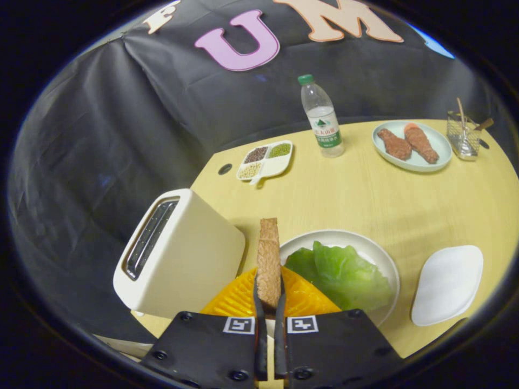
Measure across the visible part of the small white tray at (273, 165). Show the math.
Physical span ≈ 17.7 cm
Edges: (235, 174), (293, 149)
Span in the image = √((293 − 235)² + (174 − 149)²) = 63 px
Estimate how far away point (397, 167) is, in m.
0.294
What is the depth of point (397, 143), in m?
0.311
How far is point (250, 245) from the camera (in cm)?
31.9
